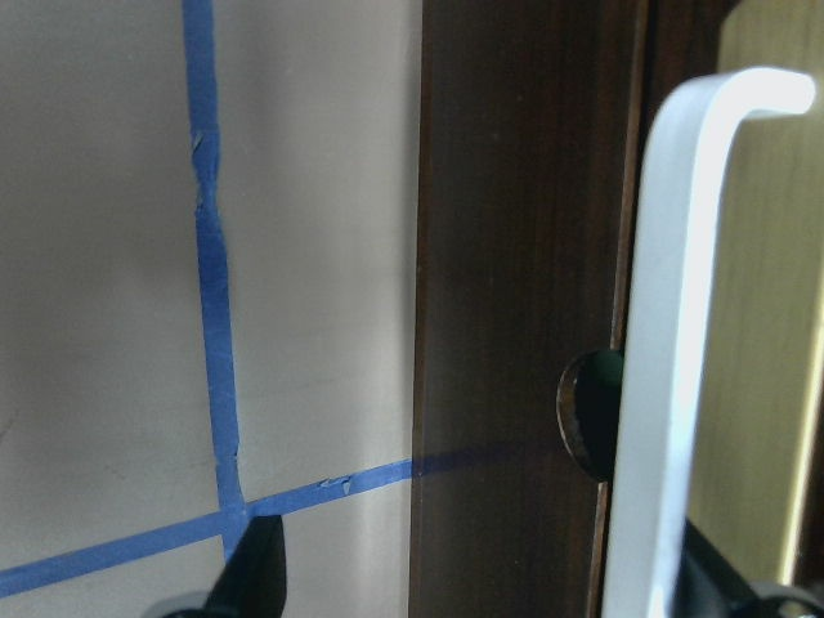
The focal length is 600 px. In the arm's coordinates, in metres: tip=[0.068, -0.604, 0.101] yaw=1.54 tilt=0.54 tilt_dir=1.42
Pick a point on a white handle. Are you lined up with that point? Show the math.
White handle: at (699, 119)
Spot straight below the gripper: (316, 412)
Error right in the image ≈ 0.014 m
Error up in the image ≈ 0.098 m
Image right, in the arm's axes = (cos(yaw), sin(yaw)) = (cos(1.54), sin(1.54)) = (0.031, 1.000)
Image up, in the arm's axes = (-sin(yaw), cos(yaw)) = (-1.000, 0.031)
Move = error right × image right + error up × image up = 0.014 × (0.031, 1.000) + 0.098 × (-1.000, 0.031) = (-0.098, 0.017) m
Target = tip + move = (0.068, -0.604) + (-0.098, 0.017) = (-0.030, -0.587) m
Distance to move = √((-0.098)² + 0.017²) = 0.099 m
Lined up (within 0.02 m)? 0.099 ≥ 0.02, so no
